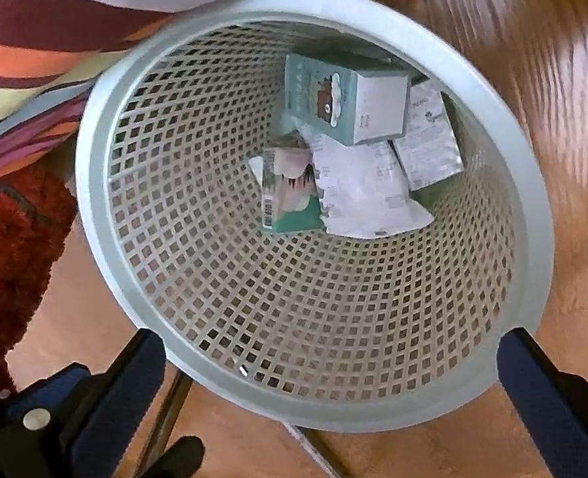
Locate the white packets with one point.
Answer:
(365, 193)

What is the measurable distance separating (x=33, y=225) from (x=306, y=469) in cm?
71.9

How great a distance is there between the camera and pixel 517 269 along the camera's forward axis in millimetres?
167

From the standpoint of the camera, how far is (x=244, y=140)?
0.348 metres

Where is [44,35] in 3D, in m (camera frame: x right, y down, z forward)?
(-0.069, -0.053, 0.086)

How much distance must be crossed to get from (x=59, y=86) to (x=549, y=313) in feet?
1.663

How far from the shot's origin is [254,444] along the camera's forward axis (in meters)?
0.785

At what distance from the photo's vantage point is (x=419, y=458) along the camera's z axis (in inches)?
25.37

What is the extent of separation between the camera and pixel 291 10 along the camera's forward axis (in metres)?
0.139

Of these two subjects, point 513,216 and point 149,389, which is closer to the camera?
point 149,389

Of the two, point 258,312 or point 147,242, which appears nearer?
point 147,242

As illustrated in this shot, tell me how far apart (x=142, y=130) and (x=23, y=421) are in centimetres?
18.8

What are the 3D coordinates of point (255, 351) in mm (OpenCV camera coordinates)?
(-28, 80, 286)

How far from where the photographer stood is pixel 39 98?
14.7 centimetres

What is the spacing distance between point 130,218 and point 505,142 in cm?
21.5

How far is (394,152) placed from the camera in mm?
297

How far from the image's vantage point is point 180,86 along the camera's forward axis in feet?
0.718

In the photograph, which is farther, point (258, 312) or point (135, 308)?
point (258, 312)
